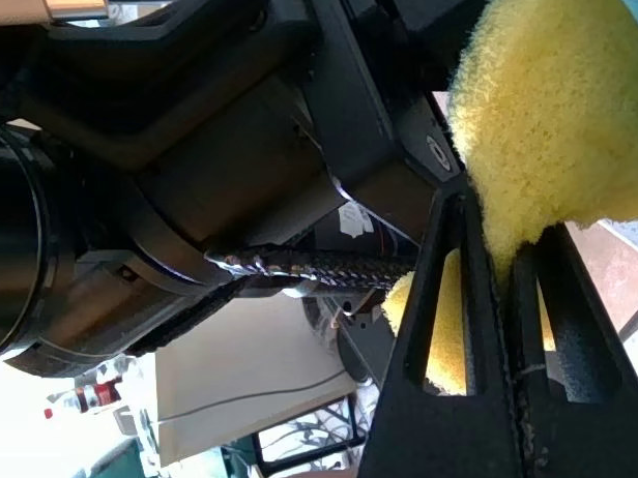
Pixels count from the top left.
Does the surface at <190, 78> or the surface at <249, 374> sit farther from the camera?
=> The surface at <249, 374>
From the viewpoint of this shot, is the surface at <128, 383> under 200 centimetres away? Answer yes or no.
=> Yes
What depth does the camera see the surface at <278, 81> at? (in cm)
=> 14.8 centimetres
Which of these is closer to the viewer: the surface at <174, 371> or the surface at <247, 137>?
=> The surface at <247, 137>
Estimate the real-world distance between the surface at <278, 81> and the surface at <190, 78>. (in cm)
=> 1.9 centimetres
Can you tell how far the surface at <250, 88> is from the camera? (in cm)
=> 15.0 centimetres
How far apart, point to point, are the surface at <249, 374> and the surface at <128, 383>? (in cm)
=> 28.7 centimetres
